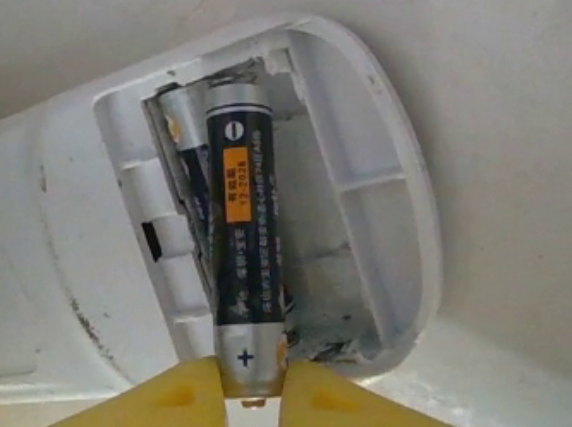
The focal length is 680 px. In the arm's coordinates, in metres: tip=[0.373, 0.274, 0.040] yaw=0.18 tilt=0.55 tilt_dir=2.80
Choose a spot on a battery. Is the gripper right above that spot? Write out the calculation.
Battery: at (253, 345)
Going straight down, the gripper lands at: (311, 342)
Gap right in the picture ≈ -0.001 m
Gap up in the picture ≈ 0.007 m
Picture right, in the arm's axes = (cos(yaw), sin(yaw)) = (cos(0.18), sin(0.18)) = (0.984, 0.179)
Picture up, in the arm's axes = (-sin(yaw), cos(yaw)) = (-0.179, 0.984)
Move = gap right × picture right + gap up × picture up = -0.001 × (0.984, 0.179) + 0.007 × (-0.179, 0.984) = (-0.002, 0.007) m
New position = tip + move = (0.373, 0.274) + (-0.002, 0.007) = (0.371, 0.281) m
Length of the move = √((-0.002)² + 0.007²) = 0.007 m
Lined up (within 0.02 m)? 0.007 < 0.02, so yes
